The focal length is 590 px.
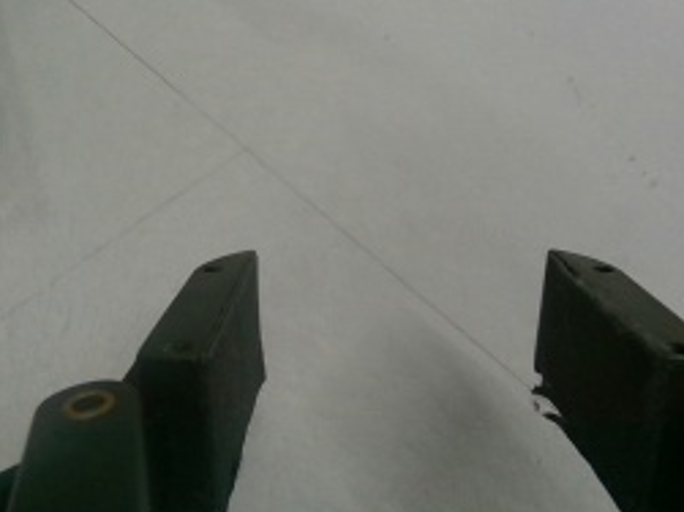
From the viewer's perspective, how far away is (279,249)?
0.141 metres

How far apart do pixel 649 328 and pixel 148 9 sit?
0.173m

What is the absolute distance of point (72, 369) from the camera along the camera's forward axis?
0.124 m

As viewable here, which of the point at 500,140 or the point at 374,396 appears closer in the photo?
the point at 374,396

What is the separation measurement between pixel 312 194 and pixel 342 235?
0.046 feet

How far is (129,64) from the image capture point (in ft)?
0.563

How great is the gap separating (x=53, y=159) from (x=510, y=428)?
0.128m

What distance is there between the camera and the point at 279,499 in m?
0.112

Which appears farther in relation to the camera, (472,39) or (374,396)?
(472,39)

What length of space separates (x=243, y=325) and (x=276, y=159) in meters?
0.076

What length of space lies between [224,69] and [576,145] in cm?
10.2

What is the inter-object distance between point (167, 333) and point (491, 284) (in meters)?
0.087

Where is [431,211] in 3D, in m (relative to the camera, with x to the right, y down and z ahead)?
(0.023, -0.011, 0.149)

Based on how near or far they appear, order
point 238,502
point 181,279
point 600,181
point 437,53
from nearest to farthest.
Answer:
point 238,502, point 181,279, point 600,181, point 437,53

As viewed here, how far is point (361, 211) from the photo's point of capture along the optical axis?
0.487ft

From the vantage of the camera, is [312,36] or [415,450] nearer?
[415,450]

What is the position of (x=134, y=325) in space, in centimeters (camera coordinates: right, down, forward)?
(-4.5, 1.5, 13.0)

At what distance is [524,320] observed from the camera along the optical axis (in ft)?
0.441

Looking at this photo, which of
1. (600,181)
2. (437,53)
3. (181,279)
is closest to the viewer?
(181,279)

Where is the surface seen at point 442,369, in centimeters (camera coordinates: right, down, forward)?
(2.2, 2.4, 12.7)

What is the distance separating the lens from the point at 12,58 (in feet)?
0.560

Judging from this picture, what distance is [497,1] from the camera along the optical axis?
194mm

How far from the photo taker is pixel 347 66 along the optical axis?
17.5 cm
